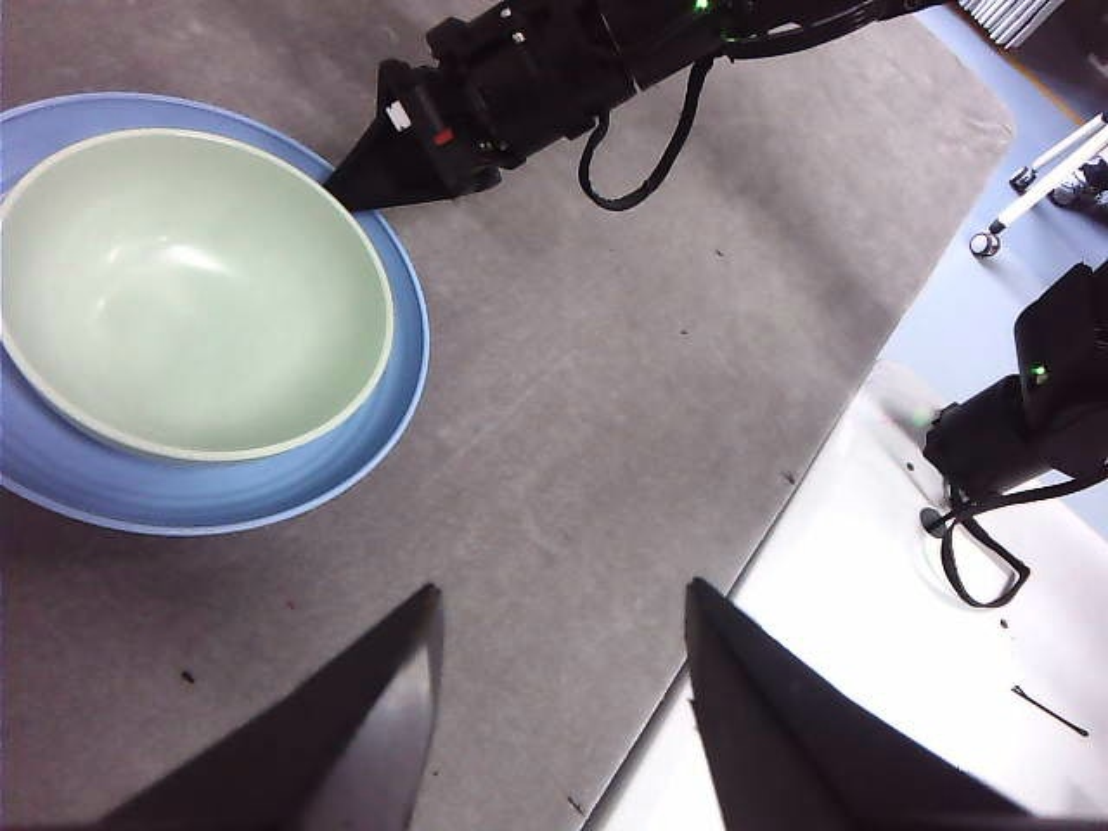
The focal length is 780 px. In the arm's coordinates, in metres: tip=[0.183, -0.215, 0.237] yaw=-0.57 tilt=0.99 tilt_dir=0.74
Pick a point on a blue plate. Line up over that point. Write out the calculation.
Blue plate: pixel (78, 476)
Going straight down, the gripper lands at: (363, 801)
Error right in the image ≈ -0.113 m
Error up in the image ≈ 0.088 m
Image right, in the arm's axes = (cos(yaw), sin(yaw)) = (cos(-0.57), sin(-0.57)) = (0.842, -0.540)
Image up, in the arm's axes = (-sin(yaw), cos(yaw)) = (0.540, 0.842)
Move = error right × image right + error up × image up = -0.113 × (0.842, -0.540) + 0.088 × (0.540, 0.842) = (-0.048, 0.135) m
New position = tip + move = (0.183, -0.215) + (-0.048, 0.135) = (0.135, -0.080) m
Length of the move = √((-0.048)² + 0.135²) = 0.143 m
Already lined up (within 0.02 m)? 0.143 ≥ 0.02, so no
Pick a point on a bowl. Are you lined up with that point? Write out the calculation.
Bowl: pixel (198, 302)
Going straight down, the gripper lands at: (363, 801)
Error right in the image ≈ -0.098 m
Error up in the image ≈ 0.178 m
Image right, in the arm's axes = (cos(yaw), sin(yaw)) = (cos(-0.57), sin(-0.57)) = (0.842, -0.540)
Image up, in the arm's axes = (-sin(yaw), cos(yaw)) = (0.540, 0.842)
Move = error right × image right + error up × image up = -0.098 × (0.842, -0.540) + 0.178 × (0.540, 0.842) = (0.014, 0.203) m
New position = tip + move = (0.183, -0.215) + (0.014, 0.203) = (0.197, -0.012) m
Length of the move = √(0.014² + 0.203²) = 0.203 m
Lined up (within 0.02 m)? 0.203 ≥ 0.02, so no
